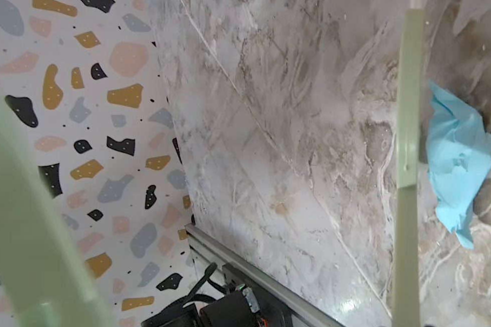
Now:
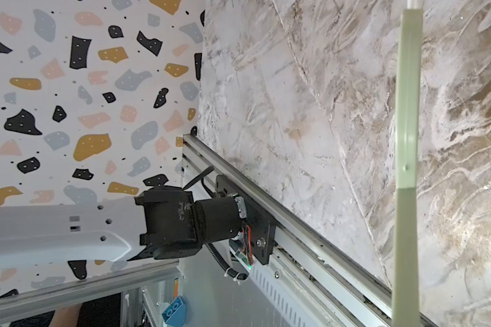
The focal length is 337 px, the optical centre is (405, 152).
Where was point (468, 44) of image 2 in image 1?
[446, 55]
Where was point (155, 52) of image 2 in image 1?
[130, 152]
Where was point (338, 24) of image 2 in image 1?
[289, 73]
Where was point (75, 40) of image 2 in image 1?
[42, 169]
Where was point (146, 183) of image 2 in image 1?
[160, 288]
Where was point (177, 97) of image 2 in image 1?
[167, 190]
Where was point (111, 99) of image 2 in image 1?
[98, 216]
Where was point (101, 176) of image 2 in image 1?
[111, 297]
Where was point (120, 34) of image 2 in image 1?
[88, 147]
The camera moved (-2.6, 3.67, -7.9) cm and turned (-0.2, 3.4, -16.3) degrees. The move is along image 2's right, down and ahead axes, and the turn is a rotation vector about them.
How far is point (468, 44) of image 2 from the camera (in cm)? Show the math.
In image 1: (446, 55)
Lens distortion: small, but non-square pixels can throw off triangulation
Depth by eye ≈ 27.6 cm
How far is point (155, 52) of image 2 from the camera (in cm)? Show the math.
In image 1: (130, 152)
Lens distortion: small, but non-square pixels can throw off triangulation
Depth by eye ≈ 67.0 cm
